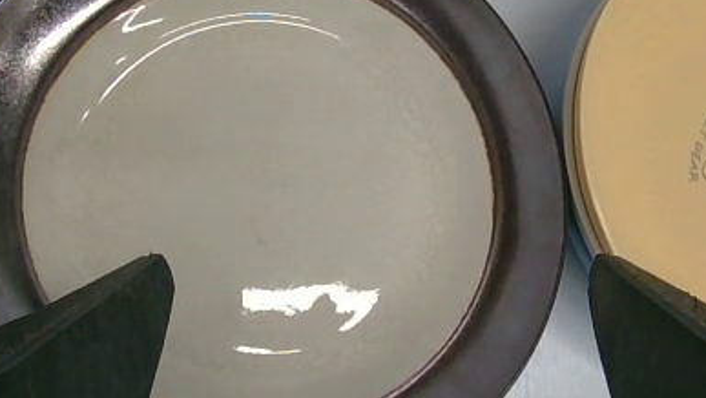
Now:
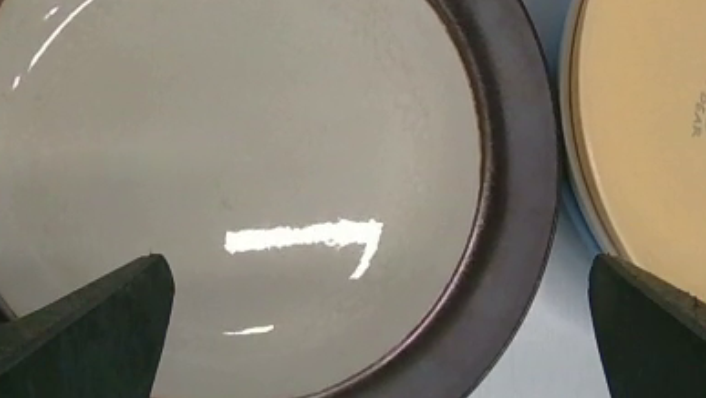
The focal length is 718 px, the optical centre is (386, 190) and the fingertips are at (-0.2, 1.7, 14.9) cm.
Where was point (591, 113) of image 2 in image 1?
[593, 158]
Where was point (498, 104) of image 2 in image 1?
[508, 151]
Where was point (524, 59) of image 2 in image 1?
[531, 111]
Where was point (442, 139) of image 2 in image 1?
[457, 183]
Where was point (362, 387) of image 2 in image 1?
out of view
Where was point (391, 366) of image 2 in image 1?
[411, 391]
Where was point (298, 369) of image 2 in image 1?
[325, 393]
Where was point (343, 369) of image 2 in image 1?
[368, 394]
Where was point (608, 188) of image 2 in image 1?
[612, 227]
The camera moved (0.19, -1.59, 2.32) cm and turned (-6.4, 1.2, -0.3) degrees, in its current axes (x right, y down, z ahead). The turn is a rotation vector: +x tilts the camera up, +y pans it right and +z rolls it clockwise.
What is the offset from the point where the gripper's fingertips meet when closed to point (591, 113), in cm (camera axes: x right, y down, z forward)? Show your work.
In image 1: (593, 158)
Lens distortion: small
Without the rotation = (593, 158) rotated by (6.4, -1.2, 0.3) degrees = (579, 78)
Disparity in y = 78 - 113 = -35 px
Pixels from centre = 78 - 190 = -112 px
Depth = (focal length * move down - pixels from centre * move ahead) / disparity = (718 * (-1.59) - (-112) * 2.32) / (-35) = (-1141.62 - (-259.84)) / (-35) = -881.78 / (-35) = 25.2 cm
Right of the camera = (x - centre x) * depth / focal length = (591 - 386) * 25.2 / 718 = 7.2 cm
Down from the camera = (y - centre y) * depth / focal length = (113 - 190) * 25.2 / 718 = -2.7 cm
Offset = (right, down, depth) - fingertips = (7.2, -2.7, 25.2) - (-0.2, 1.7, 14.9) = (7.4, -4.4, 10.3) cm
Between the fingers? no
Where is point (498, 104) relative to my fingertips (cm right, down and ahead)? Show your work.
In image 1: (508, 151)
Lens distortion: small
Without the rotation = (508, 151) rotated by (6.4, -1.2, 0.3) degrees = (494, 71)
Disparity in y = 71 - 104 = -33 px
Pixels from centre = 71 - 190 = -119 px
Depth = (focal length * move down - pixels from centre * move ahead) / disparity = (718 * (-1.59) - (-119) * 2.32) / (-33) = (-1141.62 - (-276.08)) / (-33) = -865.54 / (-33) = 26.2 cm
Right of the camera = (x - centre x) * depth / focal length = (498 - 386) * 26.2 / 718 = 4.1 cm
Down from the camera = (y - centre y) * depth / focal length = (104 - 190) * 26.2 / 718 = -3.1 cm
Offset = (right, down, depth) - fingertips = (4.1, -3.1, 26.2) - (-0.2, 1.7, 14.9) = (4.3, -4.8, 11.3) cm
Between the fingers? no
